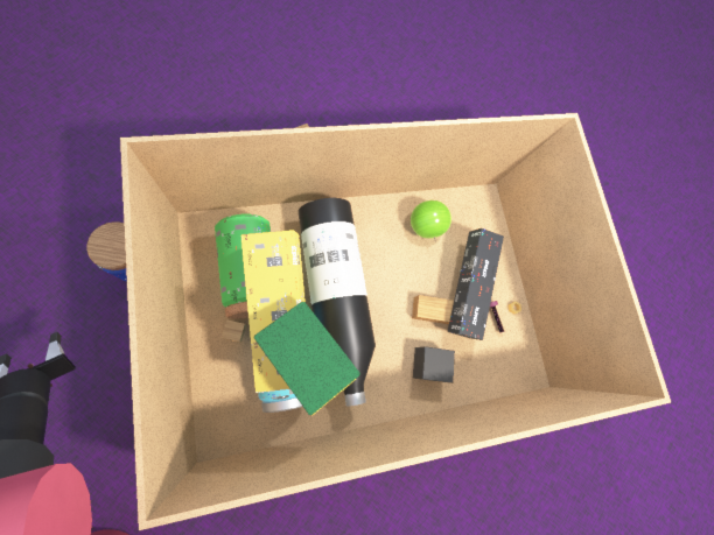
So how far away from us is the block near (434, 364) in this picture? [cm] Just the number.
61.0

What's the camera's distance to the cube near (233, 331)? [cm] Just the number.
58.9

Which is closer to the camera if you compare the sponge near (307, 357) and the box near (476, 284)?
sponge

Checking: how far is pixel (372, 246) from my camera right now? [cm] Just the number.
69.0

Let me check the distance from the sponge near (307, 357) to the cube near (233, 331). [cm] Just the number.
20.2

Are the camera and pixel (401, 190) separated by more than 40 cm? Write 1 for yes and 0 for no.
1

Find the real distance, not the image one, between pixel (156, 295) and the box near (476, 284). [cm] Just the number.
46.4

